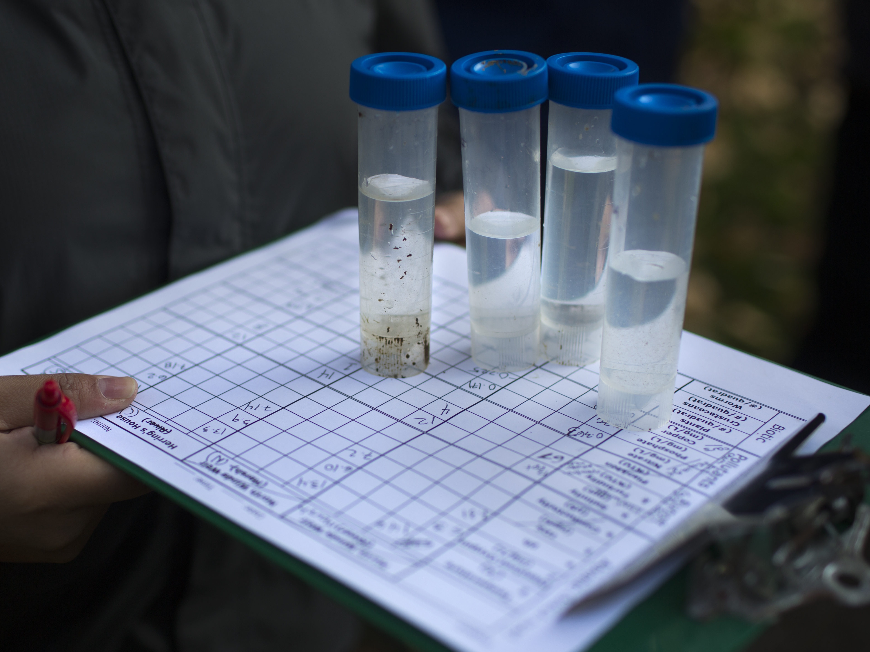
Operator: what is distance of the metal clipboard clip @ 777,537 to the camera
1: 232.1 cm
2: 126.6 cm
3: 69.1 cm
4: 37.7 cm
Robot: 4
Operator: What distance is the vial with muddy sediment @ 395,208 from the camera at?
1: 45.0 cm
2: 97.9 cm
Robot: 1
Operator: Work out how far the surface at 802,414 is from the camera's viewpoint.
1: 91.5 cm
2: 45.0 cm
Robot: 2
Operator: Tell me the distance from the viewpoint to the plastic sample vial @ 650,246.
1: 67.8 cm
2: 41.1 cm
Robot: 2
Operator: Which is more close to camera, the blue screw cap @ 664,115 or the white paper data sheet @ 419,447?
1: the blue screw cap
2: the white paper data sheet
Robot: 1
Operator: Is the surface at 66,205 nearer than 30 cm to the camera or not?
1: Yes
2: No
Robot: 2
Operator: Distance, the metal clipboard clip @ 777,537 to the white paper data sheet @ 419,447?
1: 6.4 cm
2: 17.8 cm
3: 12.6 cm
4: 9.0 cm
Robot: 3
